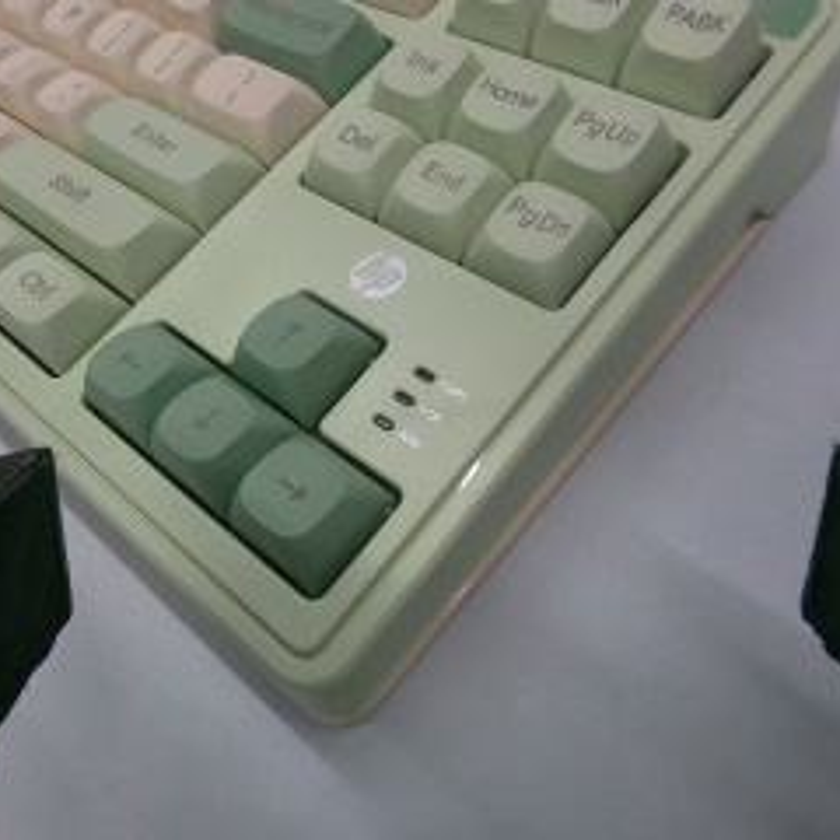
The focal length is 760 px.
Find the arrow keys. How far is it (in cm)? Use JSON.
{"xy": [225, 421], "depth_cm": 11.4}
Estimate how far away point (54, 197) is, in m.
0.148
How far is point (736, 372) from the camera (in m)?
0.137
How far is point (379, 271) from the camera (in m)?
0.129
